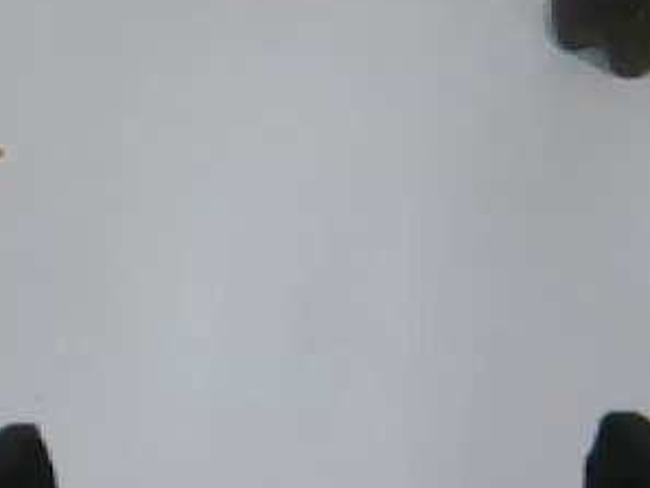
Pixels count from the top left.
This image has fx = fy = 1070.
Given point (388, 77) and point (178, 384), return the one farther from the camera.

When point (388, 77) and point (178, 384) are compared by camera distance, the farther is point (388, 77).

Give an estimate of the distance between point (90, 434) and point (178, 384). A rough figure will do.

From point (90, 434) to point (178, 384) it is 3 centimeters.

How far into the scene is point (447, 36), counting from the camera? A rough figure will do.

The camera sees point (447, 36) at a depth of 42 centimeters.

How far is point (224, 456) from where the picture was taken? A rough figure will do.

The distance from the camera to point (224, 456) comes out to 32 centimeters.

